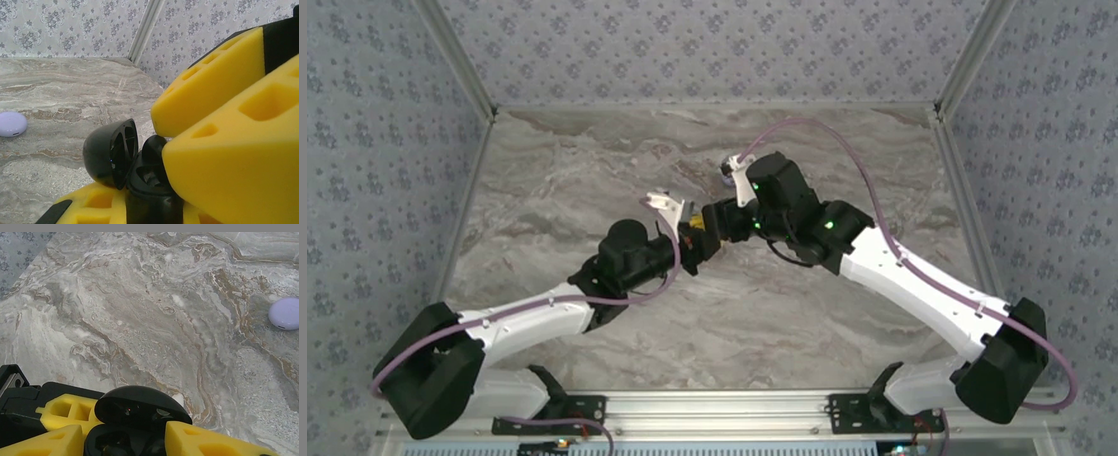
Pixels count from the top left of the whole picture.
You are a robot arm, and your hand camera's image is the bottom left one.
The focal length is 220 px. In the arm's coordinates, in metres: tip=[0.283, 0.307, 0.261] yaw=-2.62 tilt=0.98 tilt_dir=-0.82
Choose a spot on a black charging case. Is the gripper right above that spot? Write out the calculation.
Black charging case: at (134, 439)
Where the gripper would land: (132, 436)
Gap right in the picture ≈ 0.000 m
Gap up in the picture ≈ -0.001 m
Picture right, in the arm's axes = (cos(yaw), sin(yaw)) = (cos(-2.62), sin(-2.62)) = (-0.867, -0.498)
Picture up, in the arm's axes = (-sin(yaw), cos(yaw)) = (0.498, -0.867)
Move = gap right * picture right + gap up * picture up = 0.000 * (-0.867, -0.498) + (-0.001) * (0.498, -0.867) = (0.000, 0.001) m
Goal = tip + move = (0.283, 0.307) + (0.000, 0.001) = (0.283, 0.308) m
Length of the move = sqrt(0.000^2 + 0.001^2) = 0.001 m
Lined up (within 0.02 m)? 0.001 < 0.02, so yes
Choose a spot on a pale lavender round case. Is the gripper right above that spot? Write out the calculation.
Pale lavender round case: at (286, 314)
Where the gripper would land: (132, 436)
Gap right in the picture ≈ 0.172 m
Gap up in the picture ≈ 0.175 m
Picture right, in the arm's axes = (cos(yaw), sin(yaw)) = (cos(-2.62), sin(-2.62)) = (-0.867, -0.498)
Picture up, in the arm's axes = (-sin(yaw), cos(yaw)) = (0.498, -0.867)
Move = gap right * picture right + gap up * picture up = 0.172 * (-0.867, -0.498) + 0.175 * (0.498, -0.867) = (-0.062, -0.237) m
Goal = tip + move = (0.283, 0.307) + (-0.062, -0.237) = (0.221, 0.070) m
Length of the move = sqrt((-0.062)^2 + (-0.237)^2) = 0.245 m
Lined up (within 0.02 m)? 0.245 >= 0.02, so no
